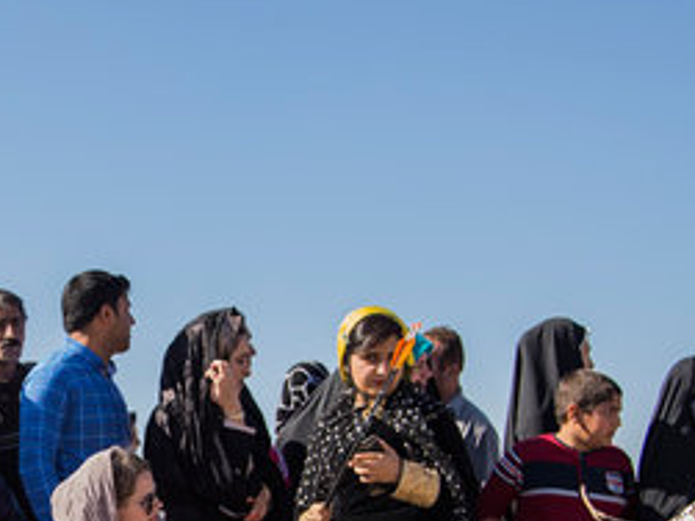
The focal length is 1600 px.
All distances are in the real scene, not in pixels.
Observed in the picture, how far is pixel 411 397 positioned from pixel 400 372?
0.12m

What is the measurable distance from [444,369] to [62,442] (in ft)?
6.51

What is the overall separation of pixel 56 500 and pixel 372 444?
43.2 inches

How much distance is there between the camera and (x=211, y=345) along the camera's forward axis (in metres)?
6.05

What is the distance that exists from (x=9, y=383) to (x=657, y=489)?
273cm

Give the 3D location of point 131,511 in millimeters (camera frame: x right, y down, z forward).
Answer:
(-707, 822, 5182)

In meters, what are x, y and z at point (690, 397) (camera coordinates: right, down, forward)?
(1.48, 0.60, 7.01)

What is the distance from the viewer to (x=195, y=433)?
5963 mm

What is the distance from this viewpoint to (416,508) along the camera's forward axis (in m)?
5.52

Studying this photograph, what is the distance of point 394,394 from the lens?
18.7 ft

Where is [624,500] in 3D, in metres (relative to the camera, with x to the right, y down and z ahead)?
(1.11, 0.96, 6.46)

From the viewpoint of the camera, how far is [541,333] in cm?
741

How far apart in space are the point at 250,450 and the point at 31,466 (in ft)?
2.71

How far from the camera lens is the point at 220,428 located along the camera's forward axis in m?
5.99

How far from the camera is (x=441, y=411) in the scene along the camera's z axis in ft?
19.0

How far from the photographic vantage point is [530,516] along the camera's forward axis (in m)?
6.39

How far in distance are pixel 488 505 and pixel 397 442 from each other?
0.99 m

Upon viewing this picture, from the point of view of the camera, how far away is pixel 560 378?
7268mm
